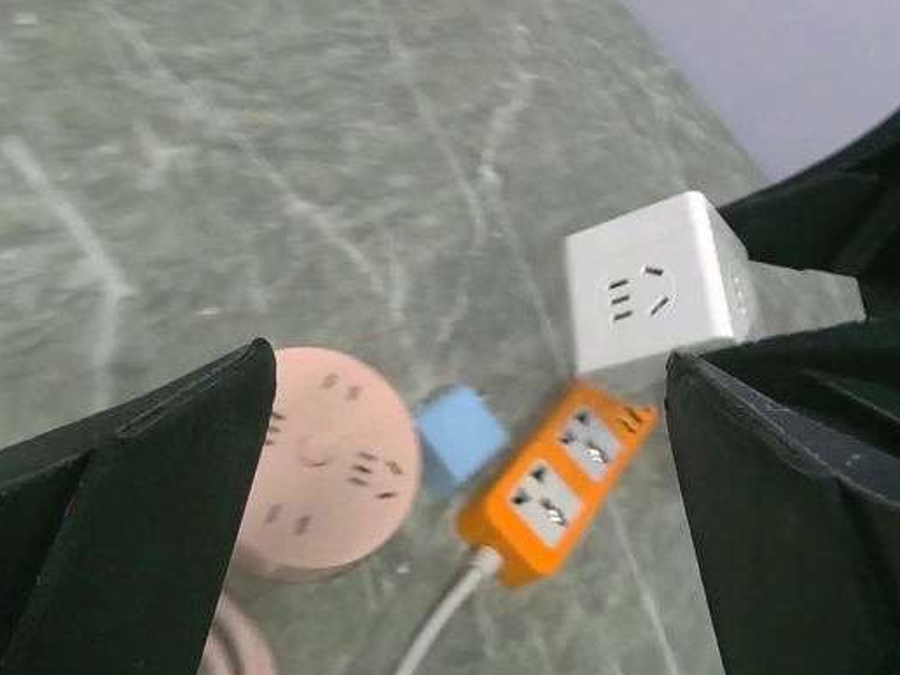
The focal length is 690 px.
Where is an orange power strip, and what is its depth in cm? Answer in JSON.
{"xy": [533, 514], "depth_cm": 33.9}
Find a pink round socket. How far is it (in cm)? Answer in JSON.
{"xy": [339, 471], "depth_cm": 30.1}
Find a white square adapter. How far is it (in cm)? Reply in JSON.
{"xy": [661, 285], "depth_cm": 24.3}
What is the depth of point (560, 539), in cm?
33.9
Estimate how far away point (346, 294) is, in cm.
38.7
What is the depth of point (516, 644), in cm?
33.3
